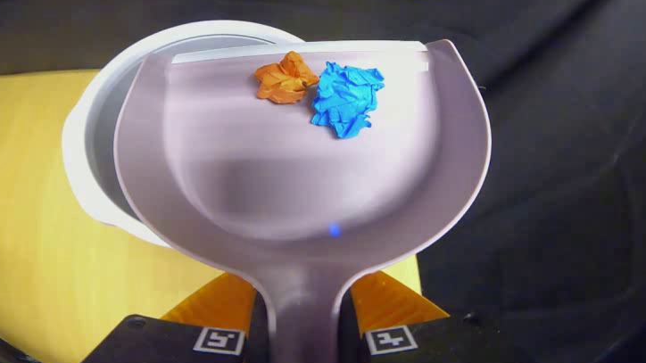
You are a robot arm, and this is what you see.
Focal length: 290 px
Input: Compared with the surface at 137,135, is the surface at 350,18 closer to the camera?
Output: No.
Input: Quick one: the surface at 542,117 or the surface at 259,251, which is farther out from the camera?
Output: The surface at 542,117.
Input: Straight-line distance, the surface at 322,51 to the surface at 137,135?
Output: 0.121 meters.
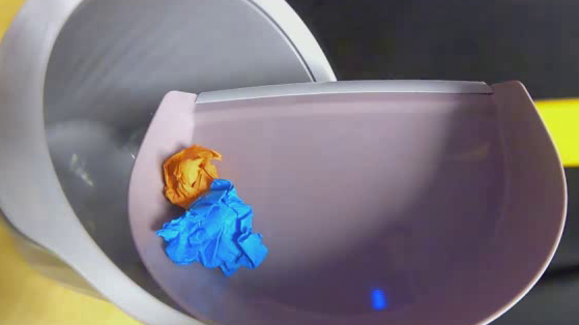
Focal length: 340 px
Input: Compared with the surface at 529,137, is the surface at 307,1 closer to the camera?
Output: No.
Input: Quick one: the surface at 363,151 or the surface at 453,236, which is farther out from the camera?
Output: The surface at 363,151.
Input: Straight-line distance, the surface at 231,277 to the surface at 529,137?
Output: 0.162 meters.
